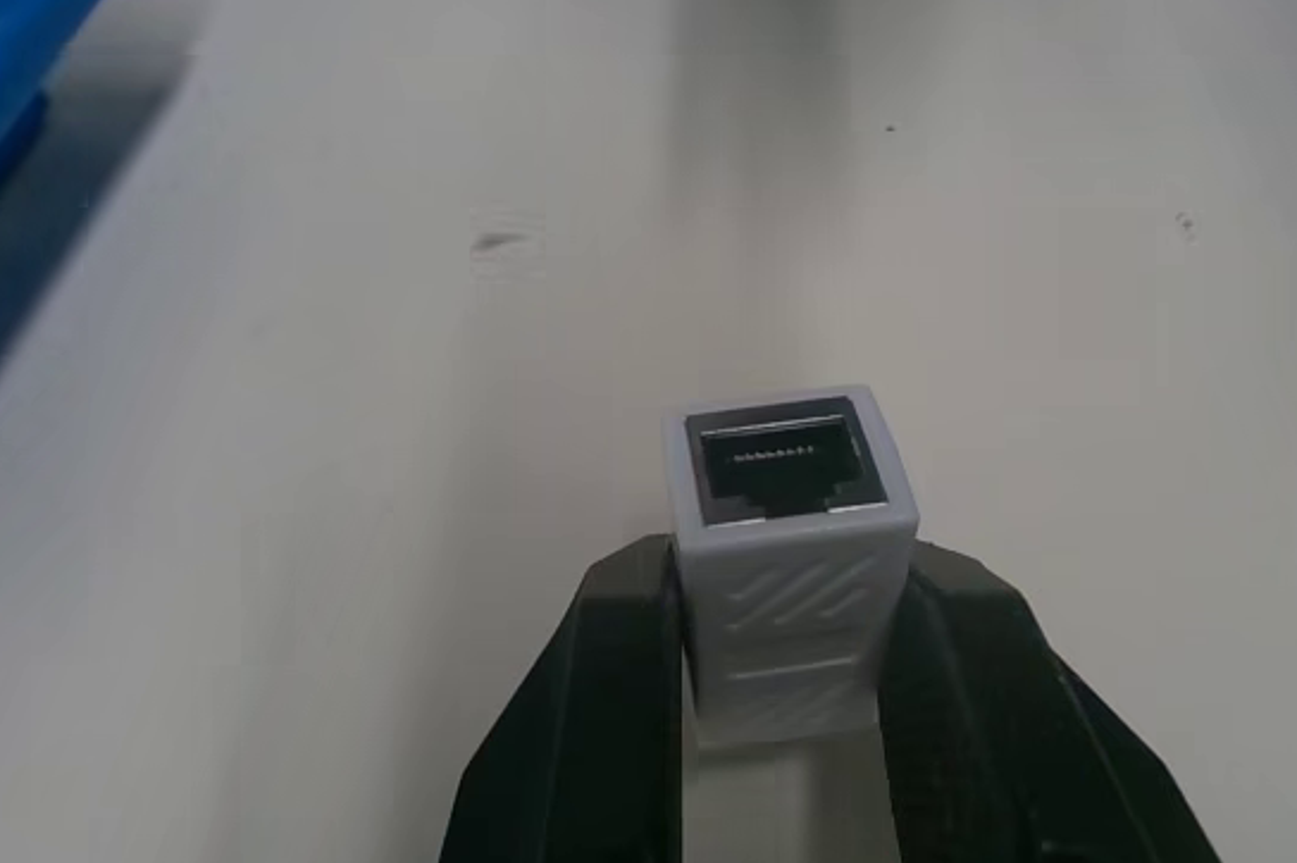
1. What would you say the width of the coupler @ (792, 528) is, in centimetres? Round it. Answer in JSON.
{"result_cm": 2}
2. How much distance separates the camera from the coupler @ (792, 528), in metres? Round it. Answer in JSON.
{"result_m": 0.08}
